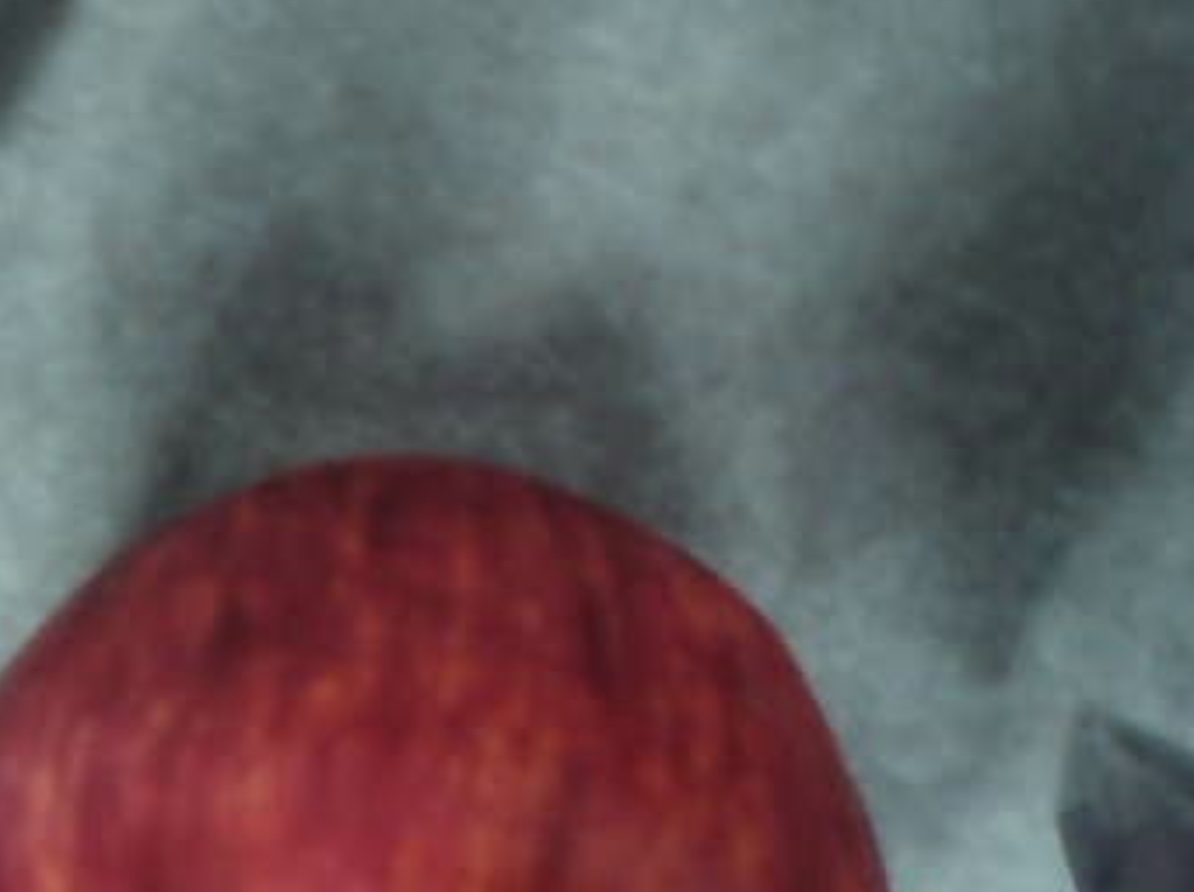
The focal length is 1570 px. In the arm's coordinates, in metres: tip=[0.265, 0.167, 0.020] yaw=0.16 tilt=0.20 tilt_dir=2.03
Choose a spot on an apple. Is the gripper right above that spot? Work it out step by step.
Apple: pixel (386, 869)
Going straight down, the gripper lands at: (520, 747)
Offset right in the picture: about -0.004 m
Offset up in the picture: about 0.013 m (as if seen from straight overhead; perspective puts the point's pixel below the landing spot)
Picture right, in the arm's axes = (cos(yaw), sin(yaw)) = (cos(0.16), sin(0.16)) = (0.987, 0.159)
Picture up, in the arm's axes = (-sin(yaw), cos(yaw)) = (-0.159, 0.987)
Move = offset right * picture right + offset up * picture up = -0.004 * (0.987, 0.159) + 0.013 * (-0.159, 0.987) = (-0.006, 0.012) m
Goal = tip + move = (0.265, 0.167) + (-0.006, 0.012) = (0.259, 0.179) m
Length of the move = sqrt((-0.006)^2 + 0.012^2) = 0.013 m
Lined up (within 0.02 m)? 0.013 < 0.02, so yes
